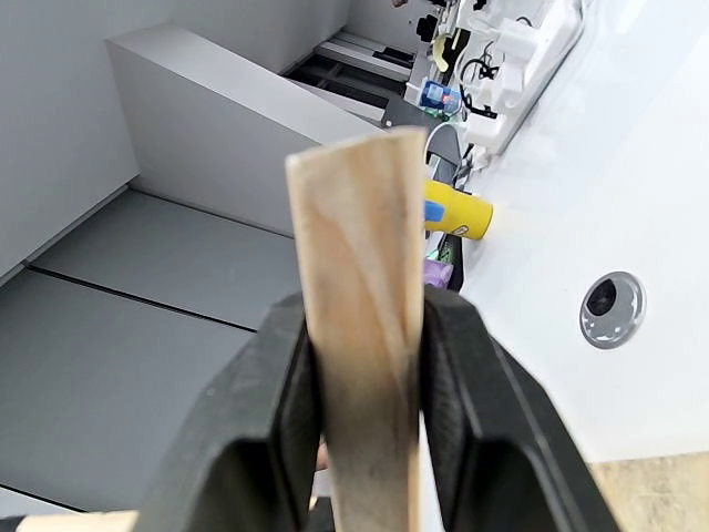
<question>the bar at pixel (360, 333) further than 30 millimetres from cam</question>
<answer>Yep</answer>
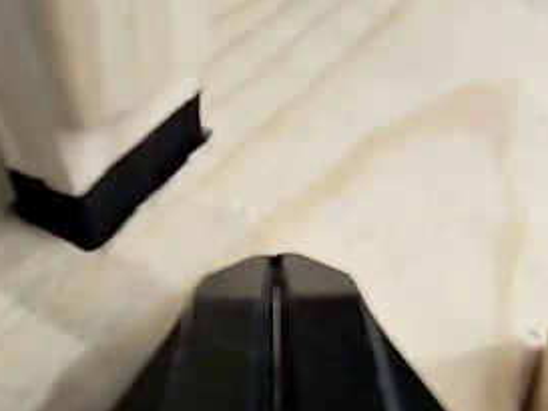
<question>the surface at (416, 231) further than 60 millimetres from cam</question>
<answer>Yep</answer>
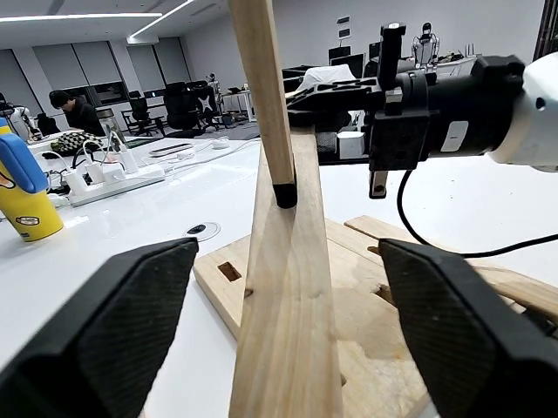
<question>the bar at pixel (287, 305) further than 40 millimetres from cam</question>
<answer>Yep</answer>
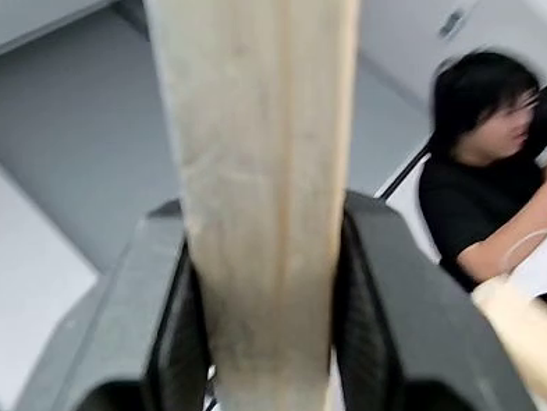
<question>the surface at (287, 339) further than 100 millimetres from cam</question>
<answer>Nope</answer>
